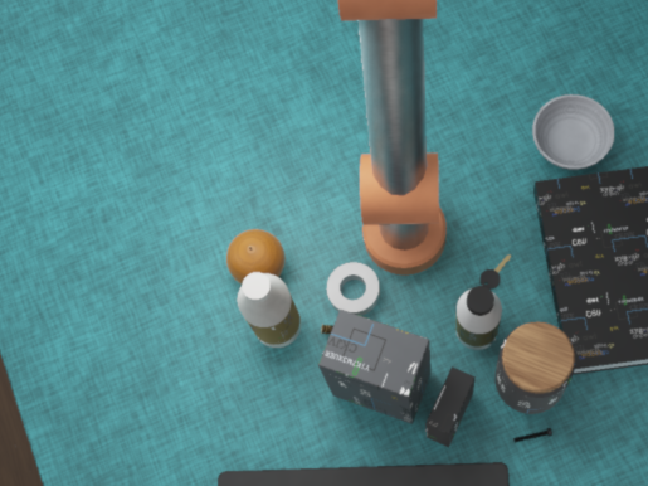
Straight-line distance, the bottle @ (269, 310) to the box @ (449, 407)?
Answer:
Looks like 22.1 cm.
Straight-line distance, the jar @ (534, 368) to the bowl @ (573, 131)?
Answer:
Looks like 35.7 cm.
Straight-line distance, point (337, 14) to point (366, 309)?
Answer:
Looks like 41.5 cm.
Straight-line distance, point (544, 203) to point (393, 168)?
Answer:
Looks like 26.4 cm.
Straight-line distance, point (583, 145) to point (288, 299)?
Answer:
Looks like 42.9 cm.
